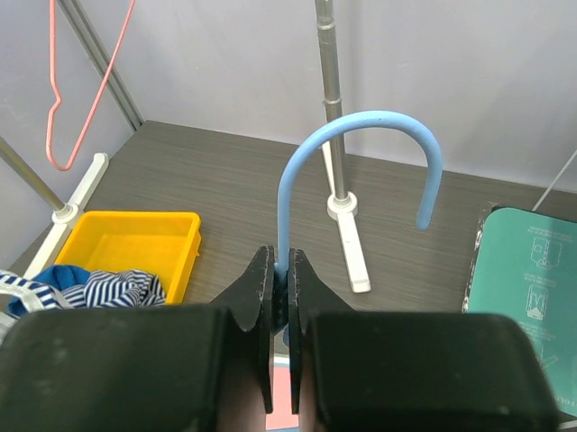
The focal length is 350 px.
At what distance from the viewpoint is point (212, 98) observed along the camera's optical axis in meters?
0.822

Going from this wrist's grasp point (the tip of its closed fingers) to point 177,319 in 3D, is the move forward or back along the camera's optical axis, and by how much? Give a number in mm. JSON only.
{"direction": "back", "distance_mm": 114}

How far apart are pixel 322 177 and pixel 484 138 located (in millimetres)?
320

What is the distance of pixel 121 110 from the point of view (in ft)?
3.014

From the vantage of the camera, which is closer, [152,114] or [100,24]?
[100,24]

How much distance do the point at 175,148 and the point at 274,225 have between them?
0.364 m

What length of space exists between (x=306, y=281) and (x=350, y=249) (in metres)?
0.523

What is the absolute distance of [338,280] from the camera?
60.8 centimetres

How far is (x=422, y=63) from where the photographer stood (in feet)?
1.949

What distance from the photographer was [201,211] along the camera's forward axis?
0.739m

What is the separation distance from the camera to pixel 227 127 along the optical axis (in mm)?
882

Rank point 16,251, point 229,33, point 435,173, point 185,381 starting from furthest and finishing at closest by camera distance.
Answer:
point 16,251 → point 229,33 → point 435,173 → point 185,381

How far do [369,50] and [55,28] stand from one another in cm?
63.7

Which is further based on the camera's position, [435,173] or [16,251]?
[16,251]

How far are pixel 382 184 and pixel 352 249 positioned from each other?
18.6cm

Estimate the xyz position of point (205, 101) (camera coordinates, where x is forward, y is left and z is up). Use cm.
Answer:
(83.8, 20.2, 27.3)

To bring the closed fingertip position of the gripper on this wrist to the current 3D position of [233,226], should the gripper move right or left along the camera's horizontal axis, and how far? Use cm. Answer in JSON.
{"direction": "left", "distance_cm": 10.9}

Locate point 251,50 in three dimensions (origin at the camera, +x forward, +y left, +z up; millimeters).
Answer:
(687, 74, 323)

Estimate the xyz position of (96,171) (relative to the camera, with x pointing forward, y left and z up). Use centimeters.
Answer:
(83.1, 45.7, 10.5)

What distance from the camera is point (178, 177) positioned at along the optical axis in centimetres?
81.1

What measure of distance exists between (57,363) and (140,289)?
0.595 meters

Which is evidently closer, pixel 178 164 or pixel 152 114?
pixel 178 164

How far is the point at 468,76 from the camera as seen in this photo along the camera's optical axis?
584 millimetres

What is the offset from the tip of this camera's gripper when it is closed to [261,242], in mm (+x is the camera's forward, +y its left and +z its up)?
(525, 51, -33)

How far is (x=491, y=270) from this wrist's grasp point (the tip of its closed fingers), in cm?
46.4

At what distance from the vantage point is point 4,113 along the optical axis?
0.663 m

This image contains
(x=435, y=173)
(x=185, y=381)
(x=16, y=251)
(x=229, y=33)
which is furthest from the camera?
(x=16, y=251)
